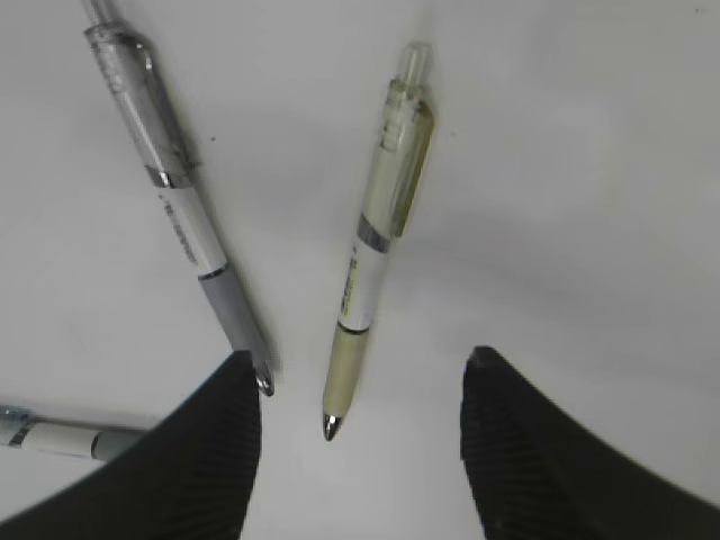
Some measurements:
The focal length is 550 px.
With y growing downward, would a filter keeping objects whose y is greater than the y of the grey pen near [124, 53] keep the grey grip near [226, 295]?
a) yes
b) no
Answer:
a)
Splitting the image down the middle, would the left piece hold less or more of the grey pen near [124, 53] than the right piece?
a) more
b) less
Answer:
a)
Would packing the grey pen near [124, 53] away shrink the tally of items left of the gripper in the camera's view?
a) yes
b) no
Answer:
a)
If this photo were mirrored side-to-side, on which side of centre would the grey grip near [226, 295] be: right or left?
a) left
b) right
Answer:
b)
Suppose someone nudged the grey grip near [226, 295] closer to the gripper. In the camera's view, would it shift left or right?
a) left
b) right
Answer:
b)
